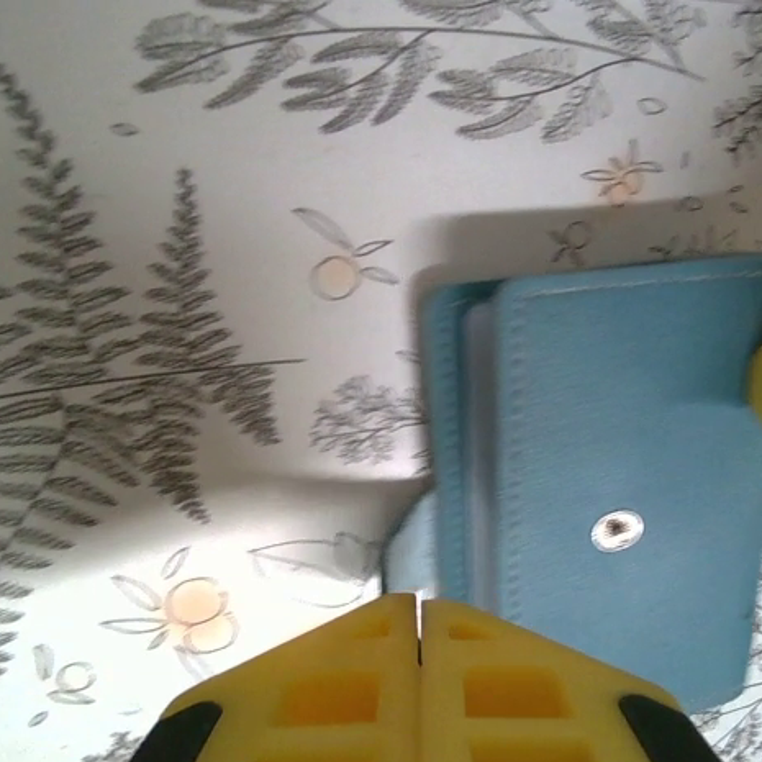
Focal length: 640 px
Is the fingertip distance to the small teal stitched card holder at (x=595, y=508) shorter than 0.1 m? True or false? true
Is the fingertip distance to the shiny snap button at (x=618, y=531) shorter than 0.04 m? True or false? false
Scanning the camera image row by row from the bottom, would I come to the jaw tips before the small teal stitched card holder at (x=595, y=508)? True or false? true
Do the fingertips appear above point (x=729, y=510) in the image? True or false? false
